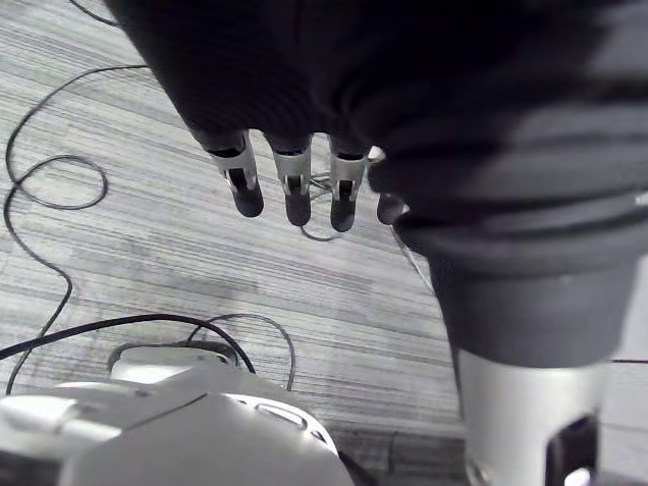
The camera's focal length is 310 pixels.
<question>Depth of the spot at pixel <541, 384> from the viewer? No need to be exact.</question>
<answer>About 2 in.</answer>
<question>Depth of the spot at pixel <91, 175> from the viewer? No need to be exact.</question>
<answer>About 21 in.</answer>
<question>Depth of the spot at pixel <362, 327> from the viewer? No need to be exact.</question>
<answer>About 25 in.</answer>
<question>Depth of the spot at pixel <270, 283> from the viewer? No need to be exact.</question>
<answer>About 23 in.</answer>
